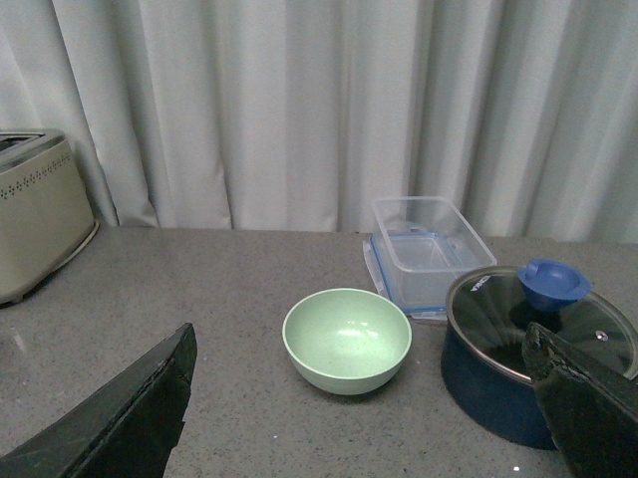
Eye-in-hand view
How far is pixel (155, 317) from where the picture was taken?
51.6 centimetres
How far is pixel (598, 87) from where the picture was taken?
57.4 centimetres
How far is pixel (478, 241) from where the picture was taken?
53.7 centimetres
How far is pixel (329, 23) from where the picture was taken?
54.4 centimetres
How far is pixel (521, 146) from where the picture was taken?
61.9 centimetres
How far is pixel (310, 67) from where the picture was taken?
56.7 centimetres
